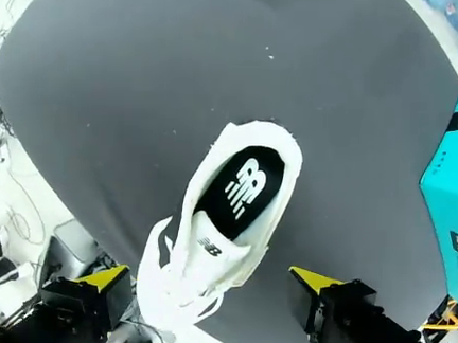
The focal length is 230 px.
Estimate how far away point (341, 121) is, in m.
0.241
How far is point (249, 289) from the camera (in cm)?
29.2
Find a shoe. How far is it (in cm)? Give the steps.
Position in the image: (205, 249)
Edges: (182, 202), (262, 259)
Apparent size = √((262 - 182)² + (259 - 202)²) = 98 px
Real size ≈ 8.4 cm
Depth = focal length × real size / apparent size = 230 × 8.4 / 98 = 19.7 cm
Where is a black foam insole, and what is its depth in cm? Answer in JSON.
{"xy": [245, 185], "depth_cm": 22.2}
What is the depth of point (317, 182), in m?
0.258
